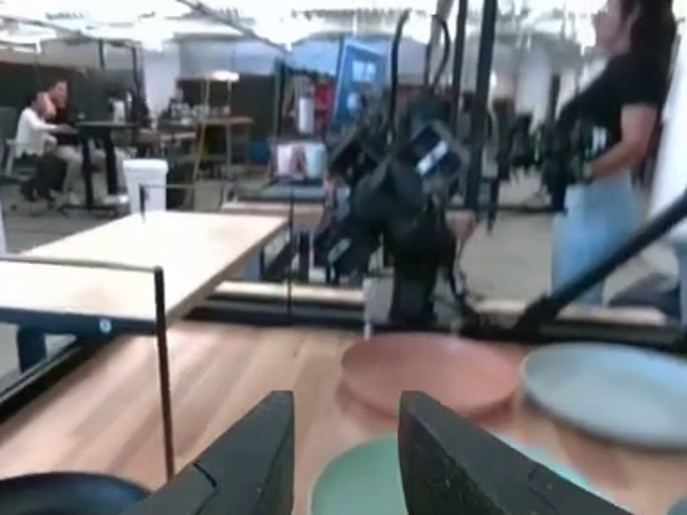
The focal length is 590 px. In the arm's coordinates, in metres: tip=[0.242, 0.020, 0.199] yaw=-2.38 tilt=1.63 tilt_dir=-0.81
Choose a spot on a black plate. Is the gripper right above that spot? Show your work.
Black plate: pixel (40, 501)
Going straight down, the gripper lands: below the picture
Error right in the picture: about -0.186 m
Error up in the picture: about 0.247 m
Picture right, in the arm's axes = (cos(yaw), sin(yaw)) = (cos(-2.38), sin(-2.38)) = (-0.724, -0.690)
Picture up, in the arm's axes = (-sin(yaw), cos(yaw)) = (0.690, -0.724)
Move = error right * picture right + error up * picture up = -0.186 * (-0.724, -0.690) + 0.247 * (0.690, -0.724) = (0.305, -0.050) m
Goal = tip + move = (0.242, 0.020) + (0.305, -0.050) = (0.547, -0.030) m
Length of the move = sqrt(0.305^2 + (-0.050)^2) = 0.309 m
Lined up (within 0.02 m)? 0.309 >= 0.02, so no
